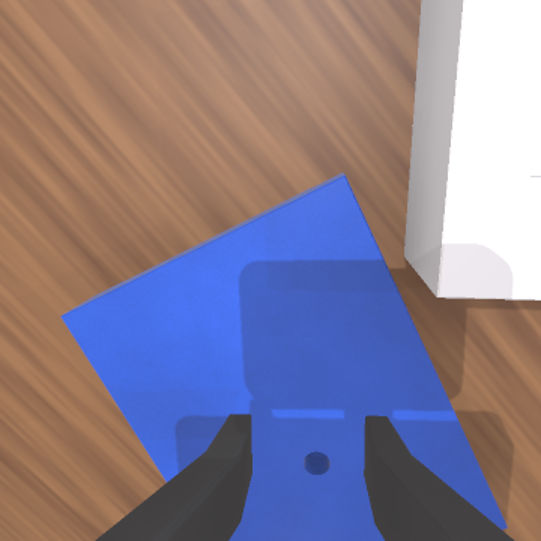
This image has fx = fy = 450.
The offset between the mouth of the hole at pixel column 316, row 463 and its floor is 10mm.
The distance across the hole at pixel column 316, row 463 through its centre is 10mm.
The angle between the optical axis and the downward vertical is 16 deg.
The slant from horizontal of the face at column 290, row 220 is 0 deg.
